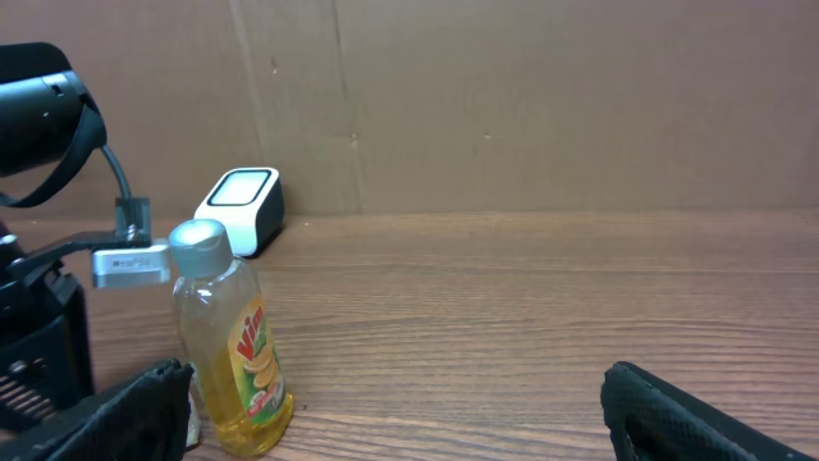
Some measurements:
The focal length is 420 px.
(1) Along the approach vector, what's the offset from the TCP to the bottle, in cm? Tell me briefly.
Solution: Looks like 13 centimetres.
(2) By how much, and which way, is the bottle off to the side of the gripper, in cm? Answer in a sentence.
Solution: That's 11 centimetres to the left.
